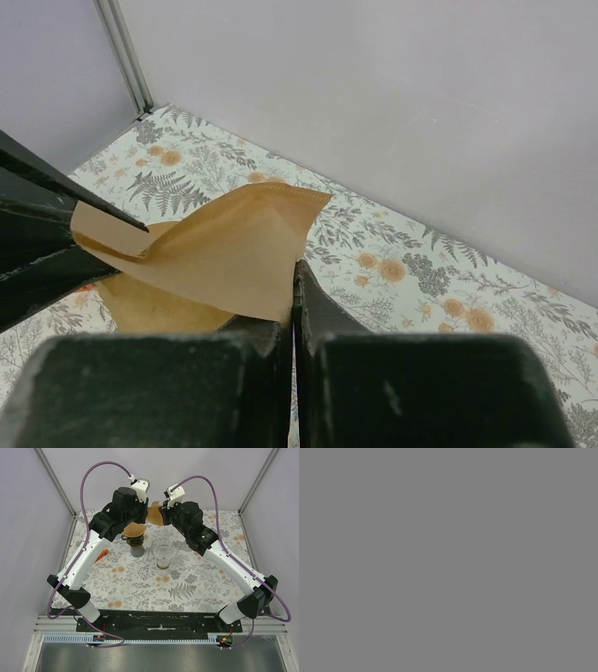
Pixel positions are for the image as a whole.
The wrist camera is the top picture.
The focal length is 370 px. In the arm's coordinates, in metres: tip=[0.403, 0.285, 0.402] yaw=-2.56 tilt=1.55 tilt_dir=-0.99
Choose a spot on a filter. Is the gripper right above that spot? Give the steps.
Filter: at (216, 250)
Going straight down, the gripper lands at: (281, 429)
Gap right in the image ≈ -0.027 m
Gap up in the image ≈ -0.005 m, ignoring height (the point only appears above the landing spot because of the viewpoint)
Image right, in the arm's axes = (cos(yaw), sin(yaw)) = (cos(-2.56), sin(-2.56)) = (-0.836, -0.549)
Image up, in the arm's axes = (-sin(yaw), cos(yaw)) = (0.549, -0.836)
Move = gap right × image right + gap up × image up = -0.027 × (-0.836, -0.549) + (-0.005) × (0.549, -0.836) = (0.020, 0.019) m
Target = tip + move = (0.403, 0.285) + (0.020, 0.019) = (0.423, 0.304) m
Length of the move = √(0.020² + 0.019²) = 0.028 m
Lined up (within 0.02 m)? 0.028 ≥ 0.02, so no
